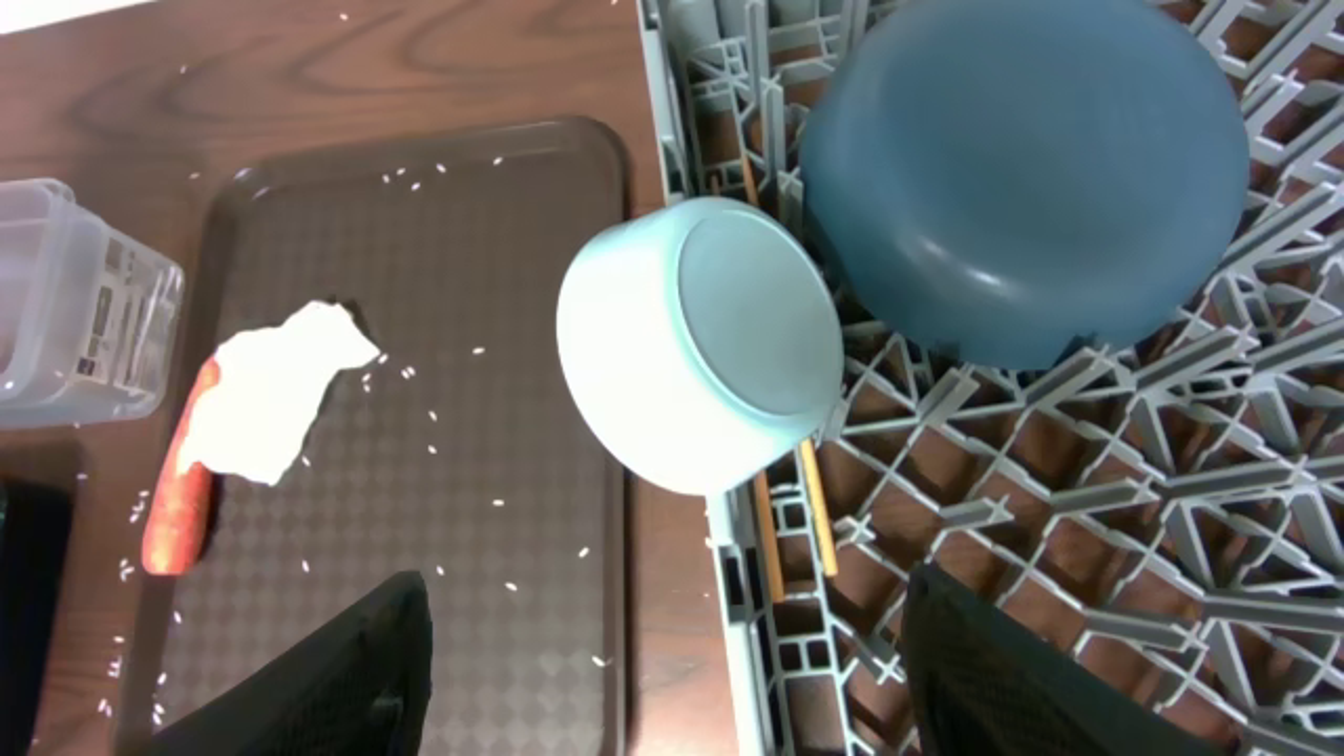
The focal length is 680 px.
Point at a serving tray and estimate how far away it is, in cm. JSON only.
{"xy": [484, 421], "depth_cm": 40.5}
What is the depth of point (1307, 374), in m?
0.325
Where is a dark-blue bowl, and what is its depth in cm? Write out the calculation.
Position in the image: (1027, 171)
Endpoints: (805, 184), (1248, 184)
Apparent size = 1248 - 805 = 443 px
Real size ≈ 18.4 cm
Distance from the camera = focal length * real size / apparent size = 680 * 18.4 / 443 = 28.2 cm
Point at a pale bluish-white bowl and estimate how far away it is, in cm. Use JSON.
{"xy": [704, 345], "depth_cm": 22.6}
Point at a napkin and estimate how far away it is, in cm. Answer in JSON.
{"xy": [274, 389], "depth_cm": 43.3}
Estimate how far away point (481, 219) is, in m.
0.442
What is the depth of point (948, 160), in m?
0.286
